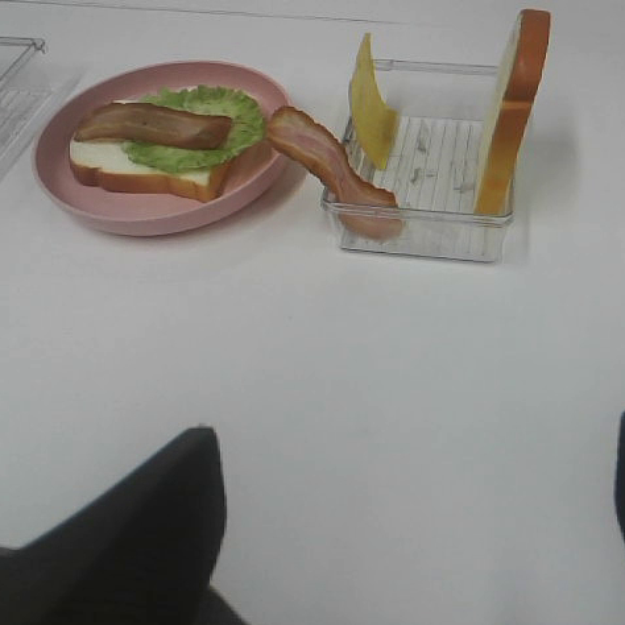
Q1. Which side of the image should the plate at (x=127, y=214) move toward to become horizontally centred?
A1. right

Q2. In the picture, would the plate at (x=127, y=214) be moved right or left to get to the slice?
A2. right

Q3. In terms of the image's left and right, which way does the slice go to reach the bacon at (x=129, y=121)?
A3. left

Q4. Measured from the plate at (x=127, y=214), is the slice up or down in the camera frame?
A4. up

